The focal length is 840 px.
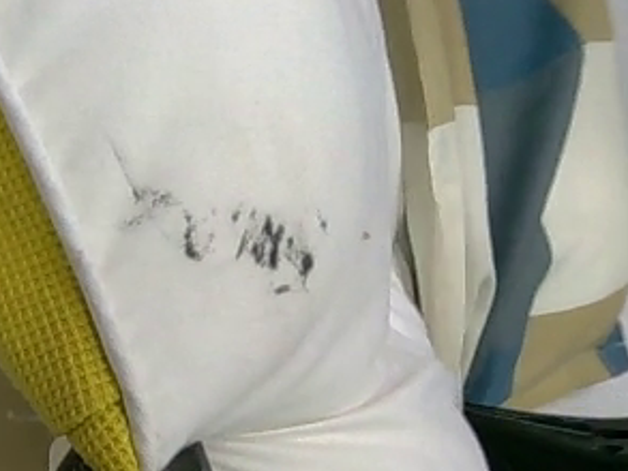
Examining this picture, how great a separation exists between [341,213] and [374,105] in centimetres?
3.1

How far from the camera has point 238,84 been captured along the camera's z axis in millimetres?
145

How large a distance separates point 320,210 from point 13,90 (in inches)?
2.42

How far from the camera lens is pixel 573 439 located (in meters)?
0.327

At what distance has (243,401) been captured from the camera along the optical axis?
141 millimetres

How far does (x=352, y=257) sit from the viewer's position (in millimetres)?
165

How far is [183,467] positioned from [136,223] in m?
0.037

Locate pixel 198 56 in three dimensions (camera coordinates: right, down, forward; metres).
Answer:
(-0.019, -0.029, 0.139)

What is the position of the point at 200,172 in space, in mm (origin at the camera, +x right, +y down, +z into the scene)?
(-18, -10, 135)

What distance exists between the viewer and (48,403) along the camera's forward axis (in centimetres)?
11.3

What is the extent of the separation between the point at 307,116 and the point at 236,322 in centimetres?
4.2

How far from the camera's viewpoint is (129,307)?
0.119 m

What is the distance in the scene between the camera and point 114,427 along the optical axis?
4.51 inches

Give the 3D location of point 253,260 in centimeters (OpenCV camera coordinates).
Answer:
(-1.0, 0.4, 14.1)

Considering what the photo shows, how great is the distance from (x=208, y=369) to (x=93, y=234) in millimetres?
29

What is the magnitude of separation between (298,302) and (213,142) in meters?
0.032

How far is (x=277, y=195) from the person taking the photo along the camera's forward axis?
0.147 metres

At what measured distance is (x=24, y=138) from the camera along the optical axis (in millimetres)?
113
